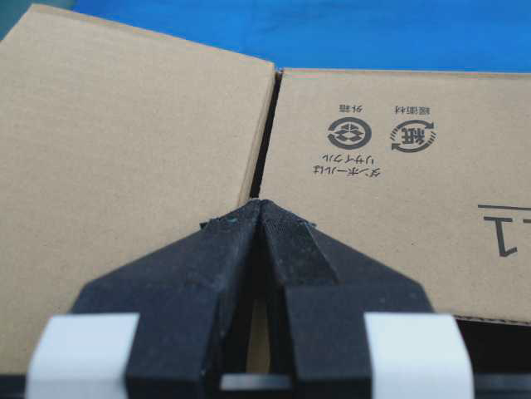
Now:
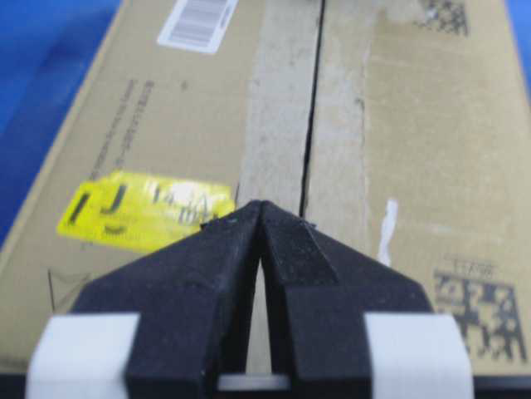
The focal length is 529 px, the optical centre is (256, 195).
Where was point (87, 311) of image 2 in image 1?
on the gripper
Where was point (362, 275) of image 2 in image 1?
on the gripper
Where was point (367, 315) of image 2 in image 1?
on the gripper
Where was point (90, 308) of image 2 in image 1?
on the gripper
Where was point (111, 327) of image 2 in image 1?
on the gripper
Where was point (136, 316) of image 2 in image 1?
on the gripper
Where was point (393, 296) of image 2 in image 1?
on the gripper
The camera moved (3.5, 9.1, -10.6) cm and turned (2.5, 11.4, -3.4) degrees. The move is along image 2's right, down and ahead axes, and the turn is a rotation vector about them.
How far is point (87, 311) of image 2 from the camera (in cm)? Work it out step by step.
Same point in image 1: it moves with the camera, so can't triangulate
Depth by eye ≈ 7.2 cm
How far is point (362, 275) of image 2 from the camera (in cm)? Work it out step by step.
Same point in image 1: it moves with the camera, so can't triangulate
Depth by eye ≈ 8.4 cm
